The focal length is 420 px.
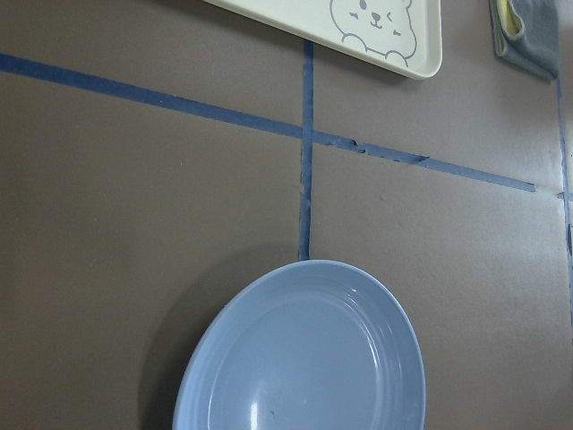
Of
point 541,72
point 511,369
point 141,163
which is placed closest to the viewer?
point 141,163

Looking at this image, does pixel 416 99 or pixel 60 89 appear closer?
pixel 60 89

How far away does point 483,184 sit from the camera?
0.437 m

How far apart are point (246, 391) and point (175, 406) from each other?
4.6 cm

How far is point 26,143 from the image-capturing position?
0.230m

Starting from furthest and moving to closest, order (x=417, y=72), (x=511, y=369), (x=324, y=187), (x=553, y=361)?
(x=553, y=361) > (x=511, y=369) > (x=417, y=72) > (x=324, y=187)

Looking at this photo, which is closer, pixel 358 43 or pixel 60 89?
pixel 60 89

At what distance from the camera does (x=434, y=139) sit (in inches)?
15.91

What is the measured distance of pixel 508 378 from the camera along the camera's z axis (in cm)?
42.5

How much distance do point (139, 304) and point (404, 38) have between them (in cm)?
33.0

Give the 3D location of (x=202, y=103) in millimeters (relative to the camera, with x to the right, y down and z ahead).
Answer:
(-58, -78, 285)

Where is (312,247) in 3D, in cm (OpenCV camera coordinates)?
(2.0, 2.3, 32.0)

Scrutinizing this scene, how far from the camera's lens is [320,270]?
0.296 metres

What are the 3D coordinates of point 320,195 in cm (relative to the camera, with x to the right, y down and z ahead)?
(2.7, -1.7, 32.8)

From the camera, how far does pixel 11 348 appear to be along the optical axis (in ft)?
0.711

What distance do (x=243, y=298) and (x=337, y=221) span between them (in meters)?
0.112

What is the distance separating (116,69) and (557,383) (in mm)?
543

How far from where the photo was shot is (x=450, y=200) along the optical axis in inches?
16.05

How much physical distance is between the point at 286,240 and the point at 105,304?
0.129 metres

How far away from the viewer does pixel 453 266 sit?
40.0cm

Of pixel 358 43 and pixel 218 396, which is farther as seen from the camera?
pixel 358 43

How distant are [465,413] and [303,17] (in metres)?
0.379

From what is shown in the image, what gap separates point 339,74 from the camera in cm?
35.0
